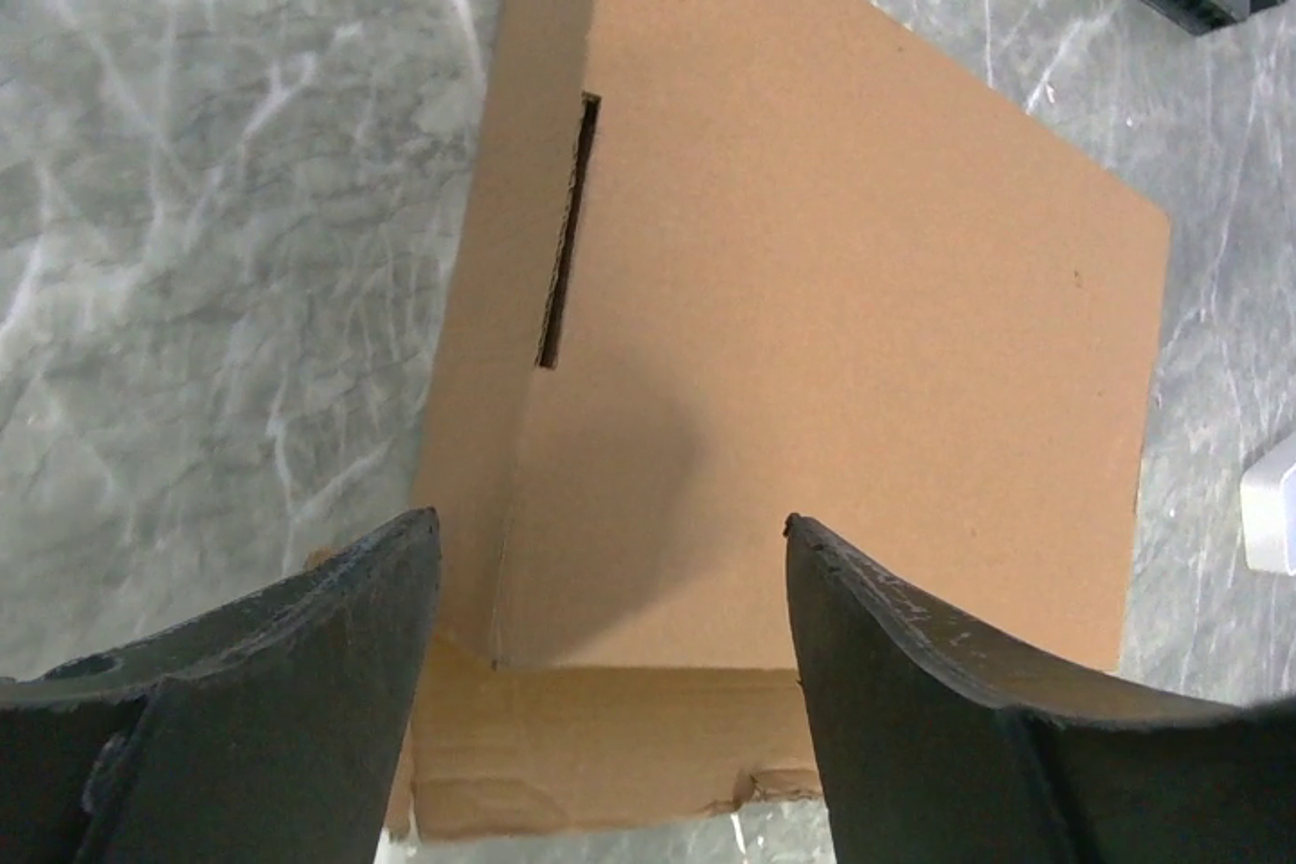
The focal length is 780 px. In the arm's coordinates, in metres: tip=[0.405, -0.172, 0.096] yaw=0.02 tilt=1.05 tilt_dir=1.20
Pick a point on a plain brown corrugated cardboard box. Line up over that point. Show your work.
Plain brown corrugated cardboard box: at (859, 305)
Where the gripper would land: (569, 522)
Gap right in the image ≈ 0.085 m
Gap up in the image ≈ 0.055 m
Image right, in the arm's axes = (cos(yaw), sin(yaw)) = (cos(0.02), sin(0.02)) = (1.000, 0.020)
Image up, in the arm's axes = (-sin(yaw), cos(yaw)) = (-0.020, 1.000)
Move = gap right × image right + gap up × image up = 0.085 × (1.000, 0.020) + 0.055 × (-0.020, 1.000) = (0.084, 0.057) m
New position = tip + move = (0.405, -0.172) + (0.084, 0.057) = (0.489, -0.115) m
Length of the move = √(0.084² + 0.057²) = 0.102 m
Lined up before moving (within 0.02 m)? 0.102 ≥ 0.02, so no
